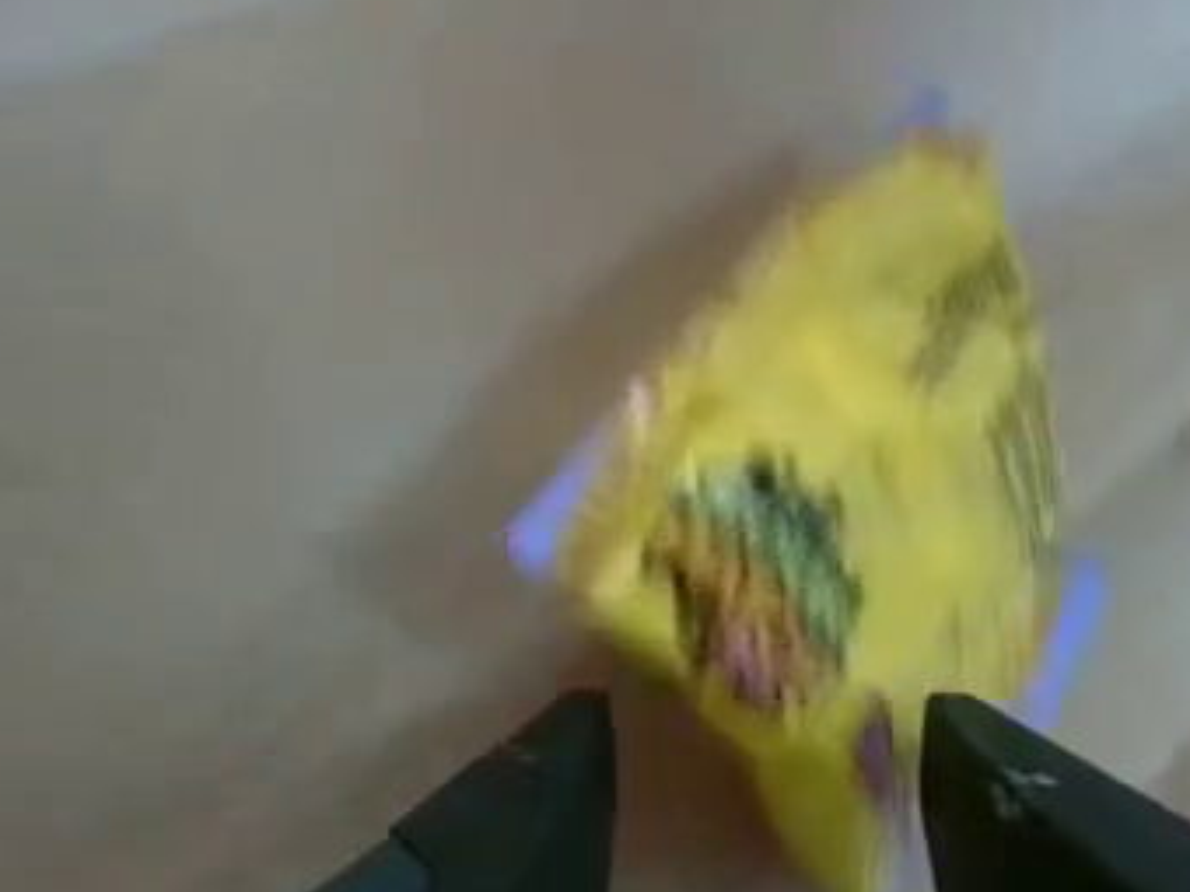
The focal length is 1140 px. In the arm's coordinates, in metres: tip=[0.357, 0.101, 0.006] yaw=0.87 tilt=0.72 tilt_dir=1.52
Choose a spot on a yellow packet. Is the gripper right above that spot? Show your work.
Yellow packet: pixel (845, 494)
Where the gripper would land: (781, 753)
Gap right in the image ≈ 0.004 m
Gap up in the image ≈ 0.025 m
Image right, in the arm's axes = (cos(yaw), sin(yaw)) = (cos(0.87), sin(0.87)) = (0.645, 0.764)
Image up, in the arm's axes = (-sin(yaw), cos(yaw)) = (-0.764, 0.645)
Move = gap right × image right + gap up × image up = 0.004 × (0.645, 0.764) + 0.025 × (-0.764, 0.645) = (-0.017, 0.019) m
Goal = tip + move = (0.357, 0.101) + (-0.017, 0.019) = (0.340, 0.120) m
Length of the move = √((-0.017)² + 0.019²) = 0.025 m
Lined up (within 0.02 m)? 0.025 ≥ 0.02, so no
